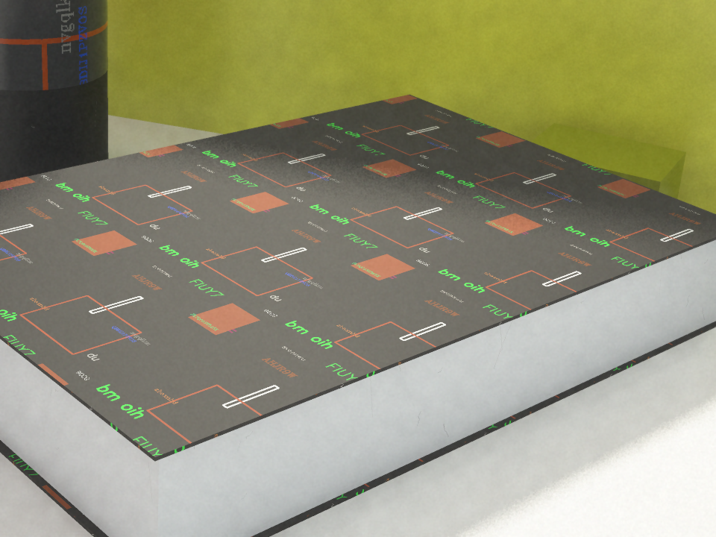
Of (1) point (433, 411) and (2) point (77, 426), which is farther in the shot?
(1) point (433, 411)

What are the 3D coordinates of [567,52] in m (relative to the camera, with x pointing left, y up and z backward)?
(-0.079, 0.081, -0.493)

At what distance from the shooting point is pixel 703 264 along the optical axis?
398mm

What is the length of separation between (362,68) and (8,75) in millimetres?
139

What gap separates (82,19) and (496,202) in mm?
159

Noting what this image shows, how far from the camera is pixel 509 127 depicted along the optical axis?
510 millimetres

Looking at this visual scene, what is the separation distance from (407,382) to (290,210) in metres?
0.089

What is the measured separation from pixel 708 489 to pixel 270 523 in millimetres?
112

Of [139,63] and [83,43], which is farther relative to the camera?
[139,63]

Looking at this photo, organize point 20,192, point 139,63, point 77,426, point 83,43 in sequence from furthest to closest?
point 139,63, point 83,43, point 20,192, point 77,426

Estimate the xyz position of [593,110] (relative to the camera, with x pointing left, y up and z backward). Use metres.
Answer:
(-0.089, 0.060, -0.499)

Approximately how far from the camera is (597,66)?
19.35 inches

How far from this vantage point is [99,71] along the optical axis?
46.9 centimetres

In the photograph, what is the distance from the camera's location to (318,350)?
0.312 m

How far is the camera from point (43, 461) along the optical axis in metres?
0.311

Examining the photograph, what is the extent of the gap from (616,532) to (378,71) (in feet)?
0.828

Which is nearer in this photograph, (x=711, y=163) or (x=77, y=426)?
(x=77, y=426)

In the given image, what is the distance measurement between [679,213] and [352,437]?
15.2cm

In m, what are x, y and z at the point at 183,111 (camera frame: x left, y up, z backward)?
(0.072, 0.065, -0.545)

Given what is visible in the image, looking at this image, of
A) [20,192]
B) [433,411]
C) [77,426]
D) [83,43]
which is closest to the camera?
[77,426]

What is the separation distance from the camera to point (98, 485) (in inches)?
11.51

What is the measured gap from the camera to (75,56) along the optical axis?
45.5cm

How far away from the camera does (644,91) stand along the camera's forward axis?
0.491 metres
